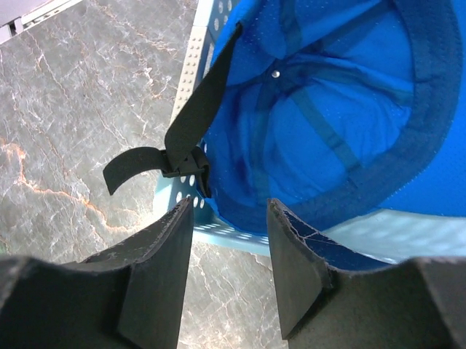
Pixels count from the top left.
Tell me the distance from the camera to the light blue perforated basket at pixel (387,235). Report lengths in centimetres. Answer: 22.9 centimetres
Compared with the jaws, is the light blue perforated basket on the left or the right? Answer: right
